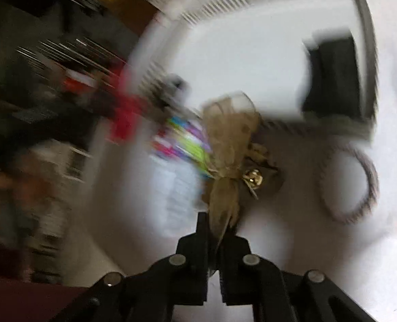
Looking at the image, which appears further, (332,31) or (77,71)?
(77,71)

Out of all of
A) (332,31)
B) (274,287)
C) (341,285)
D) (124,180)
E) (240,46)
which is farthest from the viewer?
(124,180)

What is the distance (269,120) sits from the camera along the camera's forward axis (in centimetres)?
16.6

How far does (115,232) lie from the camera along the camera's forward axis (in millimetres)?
319

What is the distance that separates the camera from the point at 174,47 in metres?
0.351

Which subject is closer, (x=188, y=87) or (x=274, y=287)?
(x=274, y=287)

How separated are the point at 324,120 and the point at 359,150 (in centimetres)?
4.1

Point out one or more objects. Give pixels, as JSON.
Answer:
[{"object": "small bell", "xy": [254, 178]}, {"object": "woven bangle", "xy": [351, 185]}]

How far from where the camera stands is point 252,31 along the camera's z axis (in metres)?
0.248

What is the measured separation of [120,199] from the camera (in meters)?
0.336

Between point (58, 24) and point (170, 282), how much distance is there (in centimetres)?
461.0

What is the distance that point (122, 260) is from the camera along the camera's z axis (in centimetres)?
28.7

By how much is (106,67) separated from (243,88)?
2506mm

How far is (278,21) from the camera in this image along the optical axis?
222mm

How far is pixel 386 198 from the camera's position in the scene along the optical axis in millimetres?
103

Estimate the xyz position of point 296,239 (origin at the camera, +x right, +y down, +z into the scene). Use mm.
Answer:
(77, 62, 143)

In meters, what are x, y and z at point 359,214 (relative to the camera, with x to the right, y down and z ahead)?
(0.116, 0.038, 0.113)

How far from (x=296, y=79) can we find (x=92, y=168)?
48.3 cm
